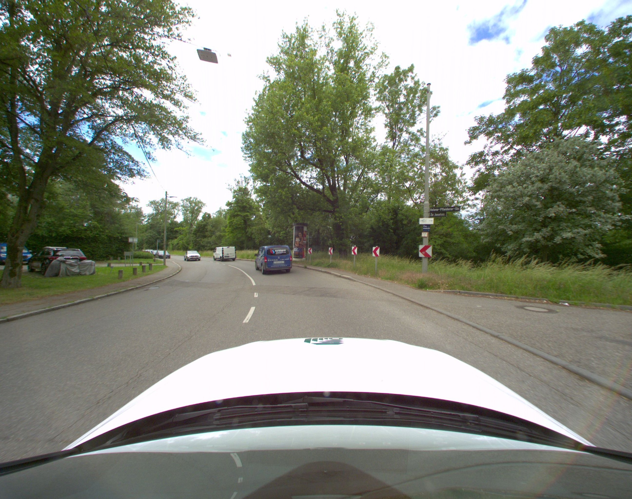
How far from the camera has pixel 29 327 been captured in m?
5.41

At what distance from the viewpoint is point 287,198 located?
19040 millimetres

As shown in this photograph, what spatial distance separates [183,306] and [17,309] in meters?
4.51

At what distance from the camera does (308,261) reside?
22394 millimetres

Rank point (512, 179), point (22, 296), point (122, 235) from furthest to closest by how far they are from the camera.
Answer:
point (122, 235) > point (512, 179) > point (22, 296)

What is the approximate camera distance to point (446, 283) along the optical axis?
8.47 meters

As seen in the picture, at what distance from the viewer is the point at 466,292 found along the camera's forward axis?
25.6 ft

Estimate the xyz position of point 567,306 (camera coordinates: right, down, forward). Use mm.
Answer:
(6642, 1542, 6362)

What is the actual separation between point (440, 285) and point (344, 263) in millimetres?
8308

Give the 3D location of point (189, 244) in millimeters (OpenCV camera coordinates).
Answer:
(-37316, -1132, 67607)

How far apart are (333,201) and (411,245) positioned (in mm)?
7945

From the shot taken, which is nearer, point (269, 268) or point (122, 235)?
point (269, 268)

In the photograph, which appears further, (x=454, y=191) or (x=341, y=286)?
(x=454, y=191)

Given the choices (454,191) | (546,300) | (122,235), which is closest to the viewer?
(546,300)

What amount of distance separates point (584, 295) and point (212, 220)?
61.5 m

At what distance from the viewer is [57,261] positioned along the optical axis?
1356 centimetres

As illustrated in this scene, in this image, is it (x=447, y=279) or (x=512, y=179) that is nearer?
(x=447, y=279)

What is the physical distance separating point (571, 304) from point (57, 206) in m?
19.0

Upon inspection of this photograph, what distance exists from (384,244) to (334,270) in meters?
6.80

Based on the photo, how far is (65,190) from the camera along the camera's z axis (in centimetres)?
1092

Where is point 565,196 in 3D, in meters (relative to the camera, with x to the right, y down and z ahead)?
(11.14, -2.31, 10.75)

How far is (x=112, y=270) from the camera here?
716 inches

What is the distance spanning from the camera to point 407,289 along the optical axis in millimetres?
8404
